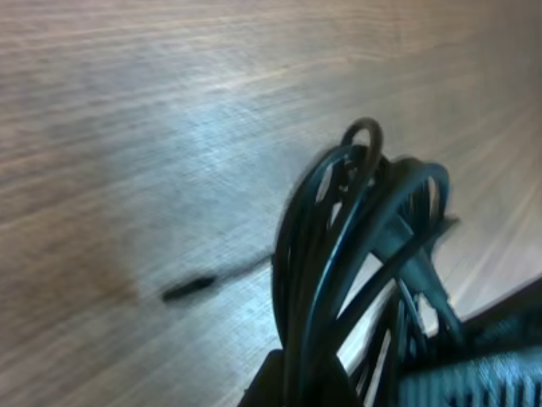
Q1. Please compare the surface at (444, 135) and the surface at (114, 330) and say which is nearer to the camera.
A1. surface at (114, 330)

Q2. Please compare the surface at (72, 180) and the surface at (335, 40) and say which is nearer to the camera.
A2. surface at (72, 180)

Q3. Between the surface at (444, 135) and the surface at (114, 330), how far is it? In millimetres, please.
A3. 321

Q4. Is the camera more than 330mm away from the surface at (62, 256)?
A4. nope

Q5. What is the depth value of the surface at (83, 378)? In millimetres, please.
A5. 162

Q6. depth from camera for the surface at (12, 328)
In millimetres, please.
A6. 146

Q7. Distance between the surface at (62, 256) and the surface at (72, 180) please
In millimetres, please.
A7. 27

